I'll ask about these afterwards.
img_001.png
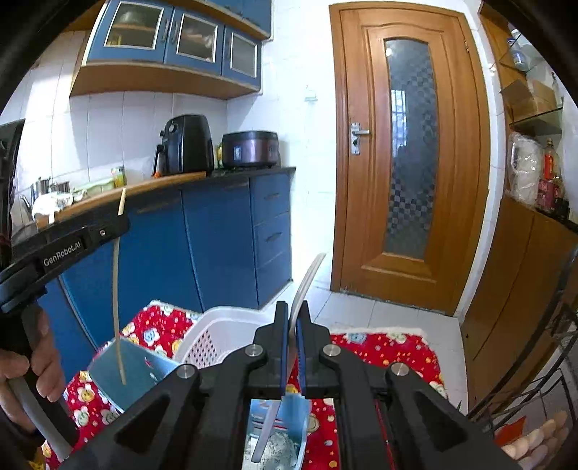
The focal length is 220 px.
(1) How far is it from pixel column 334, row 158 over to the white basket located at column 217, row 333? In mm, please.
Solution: 1129
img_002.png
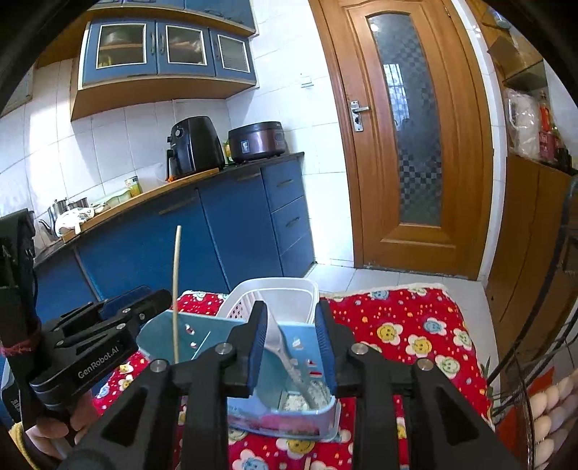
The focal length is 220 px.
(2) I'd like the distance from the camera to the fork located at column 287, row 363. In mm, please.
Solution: 181
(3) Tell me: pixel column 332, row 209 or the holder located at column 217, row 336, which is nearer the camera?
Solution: holder located at column 217, row 336
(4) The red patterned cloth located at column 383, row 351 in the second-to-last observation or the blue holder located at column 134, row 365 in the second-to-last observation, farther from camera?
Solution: red patterned cloth
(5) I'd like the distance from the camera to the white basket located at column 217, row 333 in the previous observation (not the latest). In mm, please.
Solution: 295
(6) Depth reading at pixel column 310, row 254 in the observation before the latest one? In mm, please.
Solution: 1459
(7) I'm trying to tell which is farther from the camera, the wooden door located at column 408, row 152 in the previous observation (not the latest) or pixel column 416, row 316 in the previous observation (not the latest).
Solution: pixel column 416, row 316 in the previous observation (not the latest)
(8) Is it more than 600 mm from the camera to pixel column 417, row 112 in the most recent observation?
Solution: Yep
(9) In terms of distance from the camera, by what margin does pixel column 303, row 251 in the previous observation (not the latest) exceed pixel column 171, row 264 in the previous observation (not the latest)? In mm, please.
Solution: 795
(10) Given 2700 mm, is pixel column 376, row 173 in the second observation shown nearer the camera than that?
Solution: Yep
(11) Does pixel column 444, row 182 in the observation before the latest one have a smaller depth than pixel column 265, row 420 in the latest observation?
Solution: Nope
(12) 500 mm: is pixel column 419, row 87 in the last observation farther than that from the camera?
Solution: Yep
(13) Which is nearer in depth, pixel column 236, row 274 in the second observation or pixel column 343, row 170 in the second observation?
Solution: pixel column 236, row 274 in the second observation
